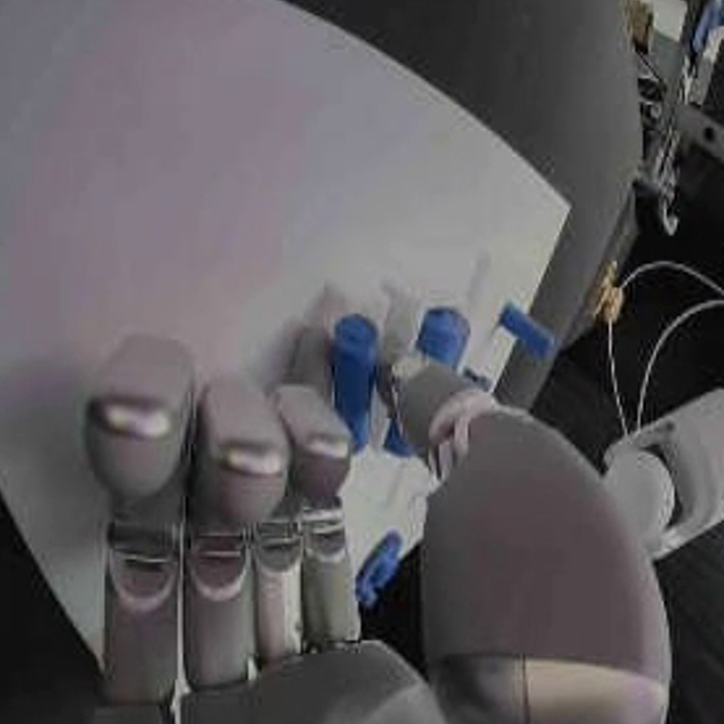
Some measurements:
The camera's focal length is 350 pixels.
**Question:** Tell me the distance from the viewpoint to the blue peg seen at (x=356, y=359). Report lengths in cm. Digits only.
**Answer:** 11.9

**Question:** Check whether the distance from the camera to point (x=171, y=226) is below 13 centimetres. Answer yes or no.
**Answer:** Yes

**Question:** What's the depth of point (x=82, y=639) in this frame? Report lengths in cm. Digits only.
**Answer:** 9.4

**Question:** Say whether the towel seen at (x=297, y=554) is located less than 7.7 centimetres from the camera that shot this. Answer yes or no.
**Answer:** Not in frame

